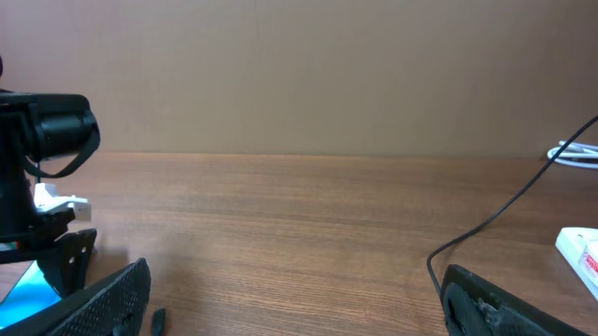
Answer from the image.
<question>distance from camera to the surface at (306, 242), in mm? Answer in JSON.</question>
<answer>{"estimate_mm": 386}</answer>
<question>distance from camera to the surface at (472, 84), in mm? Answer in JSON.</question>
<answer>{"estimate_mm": 517}</answer>
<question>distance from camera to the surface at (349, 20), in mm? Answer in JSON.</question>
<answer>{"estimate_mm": 511}</answer>
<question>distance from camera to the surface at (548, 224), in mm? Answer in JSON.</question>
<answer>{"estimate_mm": 379}</answer>
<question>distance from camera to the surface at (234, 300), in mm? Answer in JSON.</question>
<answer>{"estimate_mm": 313}</answer>
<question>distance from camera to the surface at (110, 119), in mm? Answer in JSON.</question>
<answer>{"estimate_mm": 712}</answer>
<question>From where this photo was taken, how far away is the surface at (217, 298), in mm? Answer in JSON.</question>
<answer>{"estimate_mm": 317}</answer>
